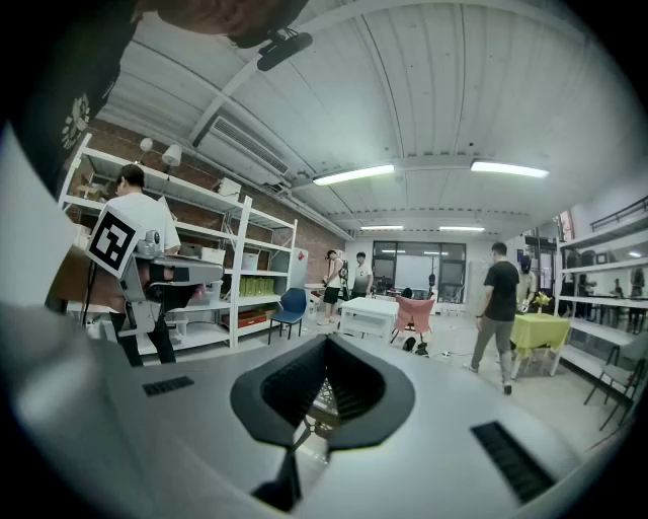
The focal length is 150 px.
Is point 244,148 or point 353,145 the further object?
point 353,145

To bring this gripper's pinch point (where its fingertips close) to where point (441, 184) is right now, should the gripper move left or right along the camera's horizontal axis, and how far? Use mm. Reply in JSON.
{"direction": "right", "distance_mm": 2069}

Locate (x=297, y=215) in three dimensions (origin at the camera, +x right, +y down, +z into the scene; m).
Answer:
(-0.763, -1.100, 3.631)

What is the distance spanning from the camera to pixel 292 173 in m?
2.58

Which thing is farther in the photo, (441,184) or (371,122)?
(441,184)

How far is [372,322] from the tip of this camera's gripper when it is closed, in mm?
1813

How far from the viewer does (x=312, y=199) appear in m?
3.60

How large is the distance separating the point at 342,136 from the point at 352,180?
1067mm

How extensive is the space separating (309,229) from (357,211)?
4.760ft

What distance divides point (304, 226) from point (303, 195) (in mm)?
809

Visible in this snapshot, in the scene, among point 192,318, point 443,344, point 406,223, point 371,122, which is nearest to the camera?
point 371,122

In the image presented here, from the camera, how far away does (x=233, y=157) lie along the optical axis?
1.74m

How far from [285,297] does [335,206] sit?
2.73m

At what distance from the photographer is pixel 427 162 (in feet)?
5.46

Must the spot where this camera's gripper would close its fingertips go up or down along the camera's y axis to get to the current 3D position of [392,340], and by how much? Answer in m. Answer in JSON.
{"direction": "down", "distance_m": 1.340}

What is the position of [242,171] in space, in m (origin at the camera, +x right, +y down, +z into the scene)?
(-1.397, -1.440, 2.094)

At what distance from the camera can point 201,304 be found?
141.5 centimetres

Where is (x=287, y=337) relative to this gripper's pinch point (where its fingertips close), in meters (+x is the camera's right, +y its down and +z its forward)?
(-0.658, 1.192, 2.163)

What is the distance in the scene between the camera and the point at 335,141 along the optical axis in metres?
1.76

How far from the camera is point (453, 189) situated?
221.0cm

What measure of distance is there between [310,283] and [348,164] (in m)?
3.10

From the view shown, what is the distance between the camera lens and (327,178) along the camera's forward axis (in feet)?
6.82

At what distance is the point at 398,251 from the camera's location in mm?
5205

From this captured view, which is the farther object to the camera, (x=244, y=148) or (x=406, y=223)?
(x=406, y=223)

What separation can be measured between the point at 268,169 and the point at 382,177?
6.341 ft

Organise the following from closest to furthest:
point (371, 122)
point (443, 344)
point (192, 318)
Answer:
point (371, 122), point (192, 318), point (443, 344)

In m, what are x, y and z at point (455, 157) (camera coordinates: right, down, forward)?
(1.726, -1.393, 1.476)
